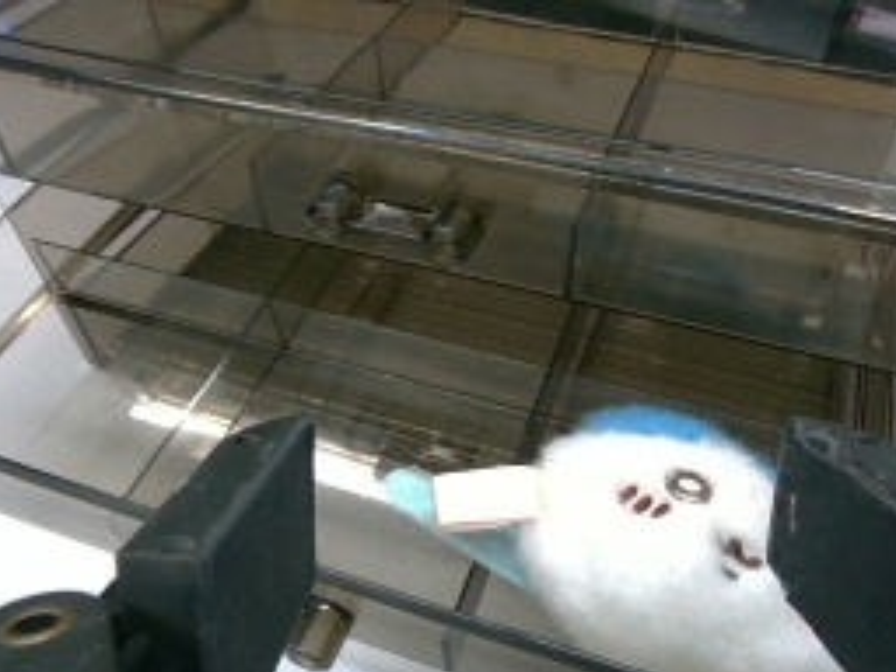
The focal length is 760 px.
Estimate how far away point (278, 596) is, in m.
0.08
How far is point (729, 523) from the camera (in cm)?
12.3
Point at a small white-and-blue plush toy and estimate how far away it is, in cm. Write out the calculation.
Location: (638, 551)
Edge pixels: (613, 655), (765, 468)
Apparent span = sqrt((765 - 613)**2 + (655 - 468)**2) = 241 px
True span ~ 3.9 cm
Distance from the camera = focal length * true span / apparent span = 760 * 3.9 / 241 = 12.3 cm
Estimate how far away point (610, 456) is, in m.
0.13
